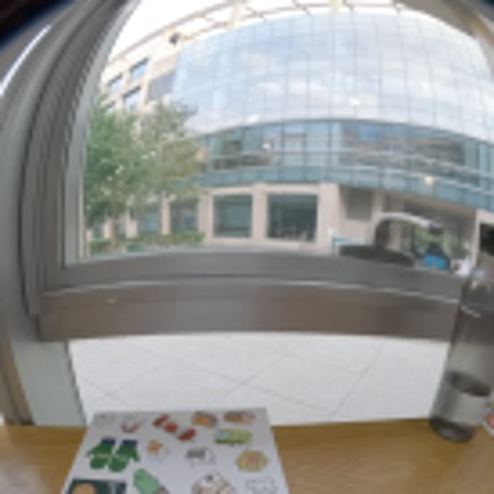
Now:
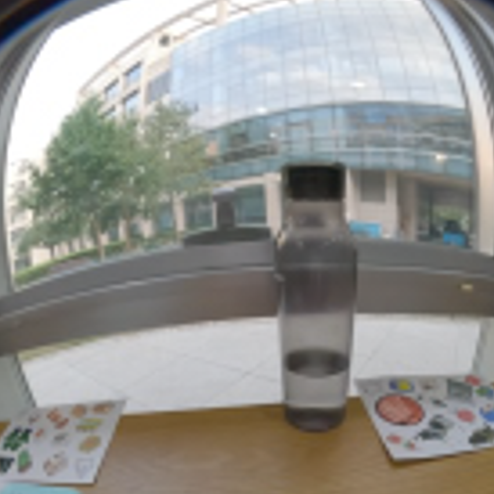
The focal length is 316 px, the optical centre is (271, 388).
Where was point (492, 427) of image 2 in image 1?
out of view
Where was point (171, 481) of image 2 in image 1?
[376, 492]
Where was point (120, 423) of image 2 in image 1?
[273, 434]
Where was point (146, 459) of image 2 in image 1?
[335, 473]
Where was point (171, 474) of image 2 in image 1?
[372, 485]
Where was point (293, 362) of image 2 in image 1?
[462, 382]
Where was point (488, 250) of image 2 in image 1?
out of view
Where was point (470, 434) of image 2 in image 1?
out of view
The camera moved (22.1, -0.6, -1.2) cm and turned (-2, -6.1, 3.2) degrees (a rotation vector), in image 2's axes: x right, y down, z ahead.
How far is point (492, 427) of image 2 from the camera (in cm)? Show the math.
In image 1: out of view, so can't triangulate
Depth by eye ≈ 29.6 cm
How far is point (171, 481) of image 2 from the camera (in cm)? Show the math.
In image 1: (376, 492)
Lens distortion: too large to triangulate
Depth by eye ≈ 26.9 cm
